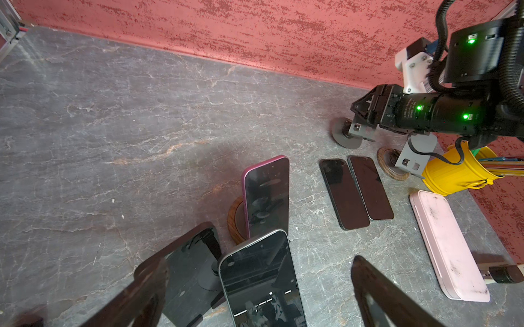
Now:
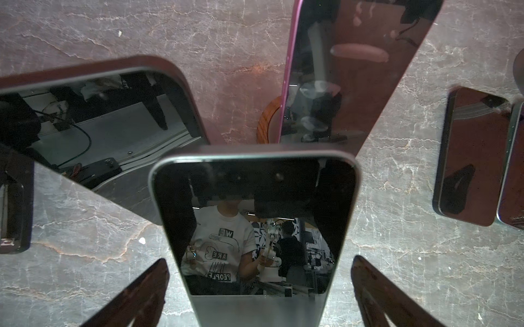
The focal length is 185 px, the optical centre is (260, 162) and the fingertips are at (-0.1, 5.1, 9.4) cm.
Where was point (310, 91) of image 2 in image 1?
[256, 203]
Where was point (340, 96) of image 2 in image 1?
[269, 199]
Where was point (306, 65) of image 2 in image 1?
[251, 192]
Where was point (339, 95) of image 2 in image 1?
[269, 198]
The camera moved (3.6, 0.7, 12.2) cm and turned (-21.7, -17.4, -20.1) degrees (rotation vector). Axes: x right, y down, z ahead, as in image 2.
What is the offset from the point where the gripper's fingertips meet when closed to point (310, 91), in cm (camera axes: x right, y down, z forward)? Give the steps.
In image 1: (256, 203)
Lens distortion: small, but non-square pixels can throw off triangulation
Depth by eye ≈ 10.6 cm
Right of the camera ≈ 2.9 cm
Down from the camera ≈ -3.8 cm
From the fingertips = (right, down, depth) - fingertips = (2.9, -3.8, 10.6) - (-0.1, 5.1, 9.4) = (3.0, -8.9, 1.2) cm
Would the fingertips close on that exact spot? no
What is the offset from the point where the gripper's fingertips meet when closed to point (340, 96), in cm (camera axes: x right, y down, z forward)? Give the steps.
In image 1: (269, 199)
Lens distortion: small, but non-square pixels can throw off triangulation
Depth by eye ≈ 11.2 cm
Right of the camera ≈ 4.9 cm
Down from the camera ≈ -3.7 cm
From the fingertips = (right, down, depth) - fingertips = (4.9, -3.7, 11.2) - (-0.1, 5.1, 9.4) = (5.0, -8.8, 1.8) cm
Would the fingertips close on that exact spot? no
